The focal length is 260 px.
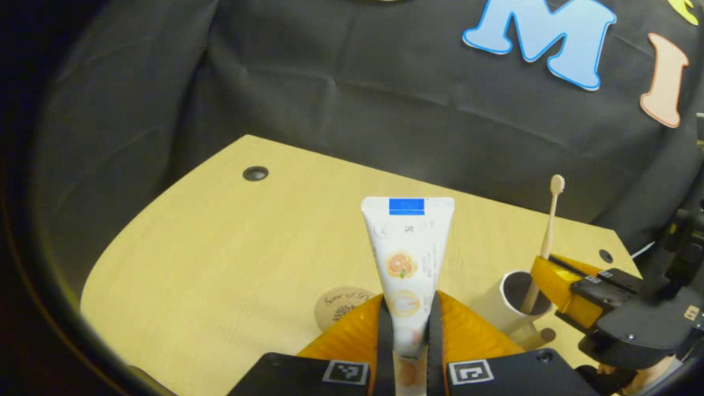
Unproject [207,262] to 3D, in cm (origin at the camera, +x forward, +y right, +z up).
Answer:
(34.7, -24.2, -12.0)

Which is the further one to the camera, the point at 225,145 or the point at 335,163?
the point at 225,145

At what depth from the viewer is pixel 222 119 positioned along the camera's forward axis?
88.3cm

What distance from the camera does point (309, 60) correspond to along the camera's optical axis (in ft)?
2.171

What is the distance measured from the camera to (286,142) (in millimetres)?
851

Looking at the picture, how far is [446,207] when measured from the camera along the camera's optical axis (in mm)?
89

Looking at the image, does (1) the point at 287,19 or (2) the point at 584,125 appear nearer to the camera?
(2) the point at 584,125

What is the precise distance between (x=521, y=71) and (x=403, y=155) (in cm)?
45.7

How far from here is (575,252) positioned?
16.56 inches

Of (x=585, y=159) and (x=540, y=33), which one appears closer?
(x=540, y=33)

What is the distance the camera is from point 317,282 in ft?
1.182

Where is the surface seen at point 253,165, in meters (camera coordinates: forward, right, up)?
(0.602, -0.255, 0.087)

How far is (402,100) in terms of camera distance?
65.4 cm

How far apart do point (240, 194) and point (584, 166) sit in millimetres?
977

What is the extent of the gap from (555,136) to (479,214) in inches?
14.86

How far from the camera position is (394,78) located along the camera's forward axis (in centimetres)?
62.4

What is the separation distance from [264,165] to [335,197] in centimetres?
21.6
